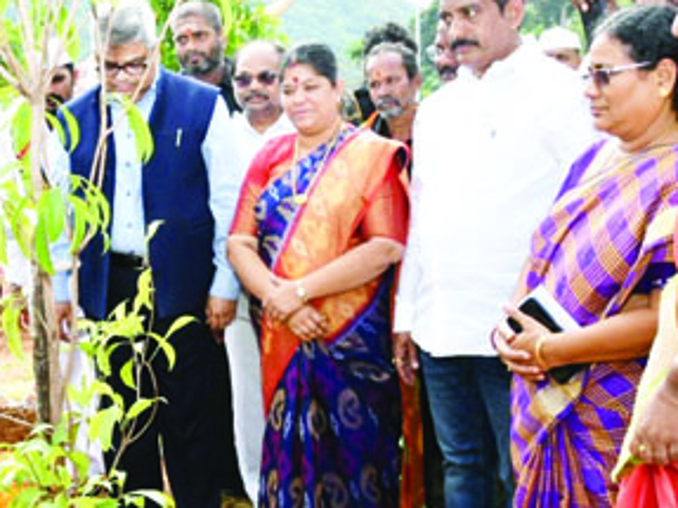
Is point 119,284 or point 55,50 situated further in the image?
point 119,284

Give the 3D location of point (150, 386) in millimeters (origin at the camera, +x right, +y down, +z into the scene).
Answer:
(-752, 526, 3761)

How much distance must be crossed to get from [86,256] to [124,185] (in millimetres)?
305

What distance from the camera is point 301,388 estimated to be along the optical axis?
3403mm

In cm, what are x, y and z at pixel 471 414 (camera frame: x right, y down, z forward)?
(43, 53, 321)

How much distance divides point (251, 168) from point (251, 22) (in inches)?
163

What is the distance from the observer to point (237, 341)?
4302 millimetres

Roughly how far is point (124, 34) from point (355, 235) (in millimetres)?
1048

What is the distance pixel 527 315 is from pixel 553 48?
10.0ft

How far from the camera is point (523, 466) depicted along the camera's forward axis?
8.64ft

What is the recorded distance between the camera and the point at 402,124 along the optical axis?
14.4 feet

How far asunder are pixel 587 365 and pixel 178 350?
1.67 metres

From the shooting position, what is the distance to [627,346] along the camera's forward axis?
7.73ft

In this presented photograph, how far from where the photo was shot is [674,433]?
6.09 ft

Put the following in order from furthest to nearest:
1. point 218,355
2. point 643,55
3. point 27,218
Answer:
point 218,355 > point 643,55 > point 27,218

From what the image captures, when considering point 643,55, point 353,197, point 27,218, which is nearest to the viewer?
point 27,218

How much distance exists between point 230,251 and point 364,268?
1.75 feet

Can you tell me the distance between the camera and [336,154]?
134 inches

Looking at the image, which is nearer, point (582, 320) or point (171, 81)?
point (582, 320)

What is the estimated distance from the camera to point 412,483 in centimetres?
378

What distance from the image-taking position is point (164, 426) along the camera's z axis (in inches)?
145

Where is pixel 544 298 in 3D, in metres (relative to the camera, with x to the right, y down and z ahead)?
(0.52, 0.11, 2.50)
